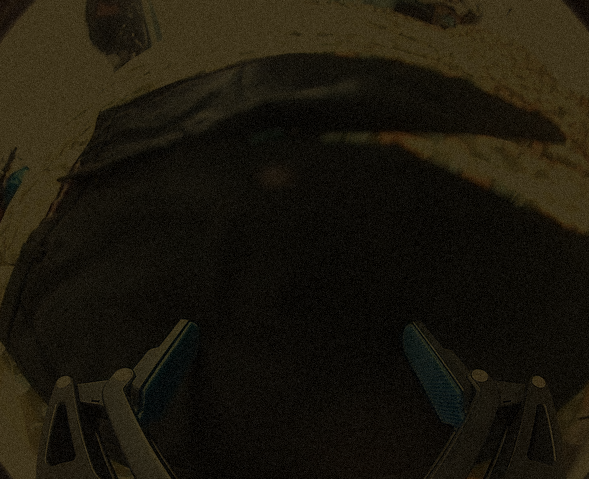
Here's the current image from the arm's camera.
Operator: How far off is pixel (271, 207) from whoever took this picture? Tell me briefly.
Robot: Looks like 13.4 cm.
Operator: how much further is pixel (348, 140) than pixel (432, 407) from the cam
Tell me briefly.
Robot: Roughly 10.2 cm.
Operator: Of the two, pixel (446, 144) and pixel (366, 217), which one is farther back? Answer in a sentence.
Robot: The more distant is pixel (446, 144).
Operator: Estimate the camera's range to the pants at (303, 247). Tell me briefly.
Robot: Approximately 12.2 cm.
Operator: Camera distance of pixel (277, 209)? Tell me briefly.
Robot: Depth: 13.4 cm.
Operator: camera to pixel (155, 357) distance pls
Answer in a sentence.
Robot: I'd estimate 7.3 cm.
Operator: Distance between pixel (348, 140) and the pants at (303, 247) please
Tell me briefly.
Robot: Approximately 11.1 cm.
